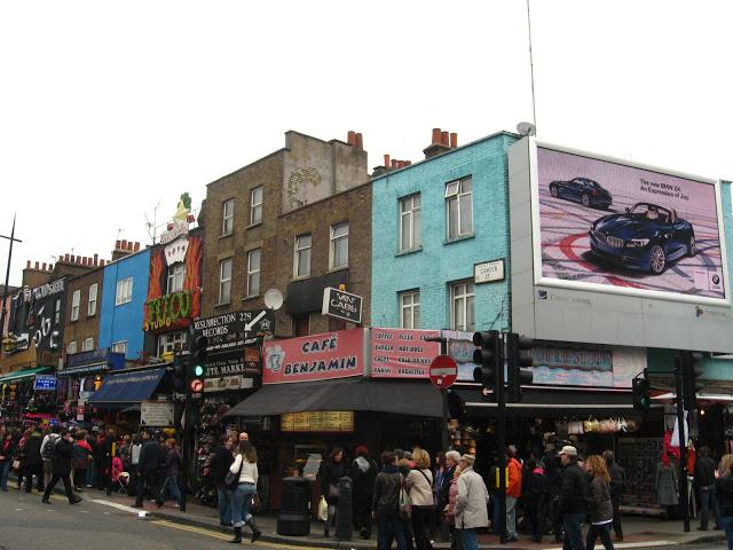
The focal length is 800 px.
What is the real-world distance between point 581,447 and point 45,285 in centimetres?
3194

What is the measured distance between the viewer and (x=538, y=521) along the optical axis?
1462 centimetres

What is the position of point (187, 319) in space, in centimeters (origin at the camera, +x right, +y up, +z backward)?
(-688, -169, -3067)

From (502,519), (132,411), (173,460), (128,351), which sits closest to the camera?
(502,519)

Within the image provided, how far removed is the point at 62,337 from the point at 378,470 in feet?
95.3

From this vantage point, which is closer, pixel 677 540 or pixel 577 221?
pixel 677 540

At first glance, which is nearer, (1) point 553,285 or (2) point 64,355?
(1) point 553,285

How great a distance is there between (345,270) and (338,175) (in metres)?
6.43

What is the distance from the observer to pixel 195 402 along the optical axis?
65.7 ft

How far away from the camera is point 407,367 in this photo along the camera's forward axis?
18422mm

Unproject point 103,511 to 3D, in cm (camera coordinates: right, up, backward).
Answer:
(-566, -510, -1722)

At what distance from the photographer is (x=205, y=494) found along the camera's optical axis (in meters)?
19.6

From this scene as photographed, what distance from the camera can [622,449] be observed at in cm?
2028

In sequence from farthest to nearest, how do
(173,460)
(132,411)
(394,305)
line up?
(132,411)
(394,305)
(173,460)

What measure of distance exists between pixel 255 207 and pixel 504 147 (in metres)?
11.3

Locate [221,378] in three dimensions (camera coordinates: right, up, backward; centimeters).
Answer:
(-410, -293, -2259)

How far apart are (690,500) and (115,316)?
26.0m

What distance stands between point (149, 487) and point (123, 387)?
8.11 metres

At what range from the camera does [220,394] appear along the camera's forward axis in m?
23.1

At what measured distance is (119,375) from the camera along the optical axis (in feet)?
94.5

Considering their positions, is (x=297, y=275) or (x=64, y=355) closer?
(x=297, y=275)

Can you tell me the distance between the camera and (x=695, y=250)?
2278 cm

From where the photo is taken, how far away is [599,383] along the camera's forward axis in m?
20.7
